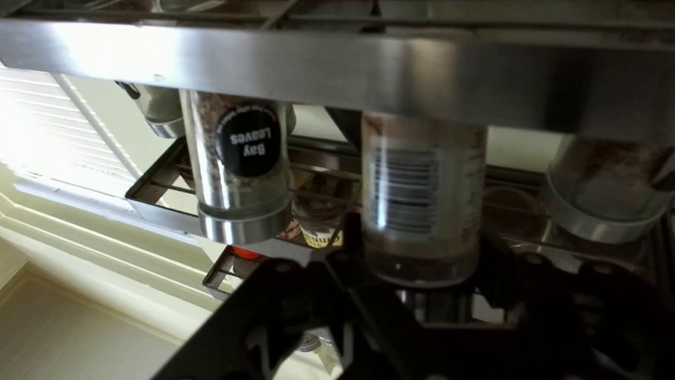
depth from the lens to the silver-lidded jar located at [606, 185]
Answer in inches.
Somewhere near 5.6 in.
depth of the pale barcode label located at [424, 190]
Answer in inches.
Somewhere near 4.7 in.
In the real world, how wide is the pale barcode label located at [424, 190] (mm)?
Close to 21 mm.
